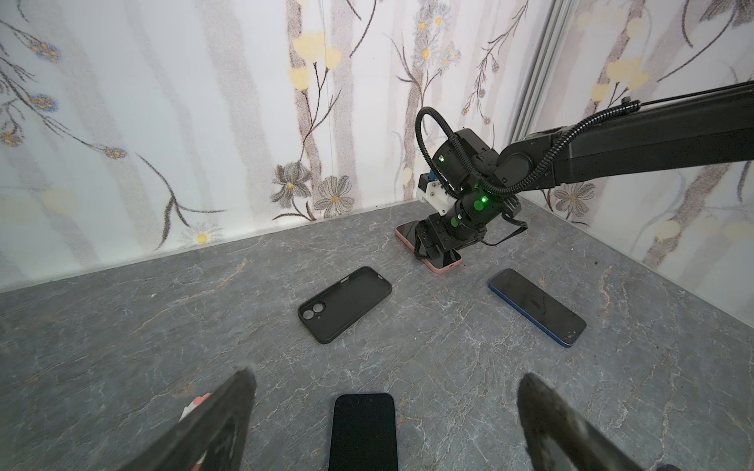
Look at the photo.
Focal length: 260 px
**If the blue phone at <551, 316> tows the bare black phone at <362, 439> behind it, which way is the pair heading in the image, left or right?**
Right.

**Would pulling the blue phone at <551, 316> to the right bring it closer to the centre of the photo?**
No.

